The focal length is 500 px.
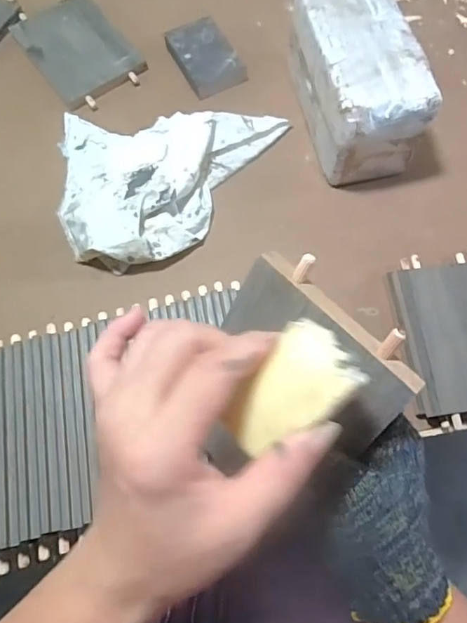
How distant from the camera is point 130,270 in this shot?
1.890 ft

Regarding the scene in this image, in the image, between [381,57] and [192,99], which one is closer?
[381,57]

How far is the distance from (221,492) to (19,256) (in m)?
0.47

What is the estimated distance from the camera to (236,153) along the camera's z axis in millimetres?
607

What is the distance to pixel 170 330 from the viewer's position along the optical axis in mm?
230

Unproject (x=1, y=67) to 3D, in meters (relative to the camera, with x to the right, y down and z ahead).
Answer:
(-0.298, -0.317, 0.657)

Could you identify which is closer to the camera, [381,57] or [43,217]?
[381,57]

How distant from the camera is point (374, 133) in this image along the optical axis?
504 millimetres

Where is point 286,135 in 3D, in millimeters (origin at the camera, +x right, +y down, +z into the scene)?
(65, -215, 607)

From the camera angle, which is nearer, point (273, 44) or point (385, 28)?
point (385, 28)

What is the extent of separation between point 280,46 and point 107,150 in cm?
27.5

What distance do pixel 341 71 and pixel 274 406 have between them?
408 mm

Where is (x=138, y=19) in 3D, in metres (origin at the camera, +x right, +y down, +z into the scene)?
(-0.129, -0.401, 0.687)

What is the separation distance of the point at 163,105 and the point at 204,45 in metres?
0.09

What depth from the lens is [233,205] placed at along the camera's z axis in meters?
0.60

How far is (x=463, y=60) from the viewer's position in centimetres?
66.3

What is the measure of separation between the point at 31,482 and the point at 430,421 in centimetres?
37.2

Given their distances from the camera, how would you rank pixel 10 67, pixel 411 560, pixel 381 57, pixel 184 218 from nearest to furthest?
1. pixel 411 560
2. pixel 381 57
3. pixel 184 218
4. pixel 10 67

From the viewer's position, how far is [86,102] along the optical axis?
2.094 ft

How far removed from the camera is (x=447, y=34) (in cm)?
67.7

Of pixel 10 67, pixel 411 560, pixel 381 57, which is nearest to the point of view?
pixel 411 560

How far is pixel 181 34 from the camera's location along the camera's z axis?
2.126ft

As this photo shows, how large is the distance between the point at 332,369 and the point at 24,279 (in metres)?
0.46
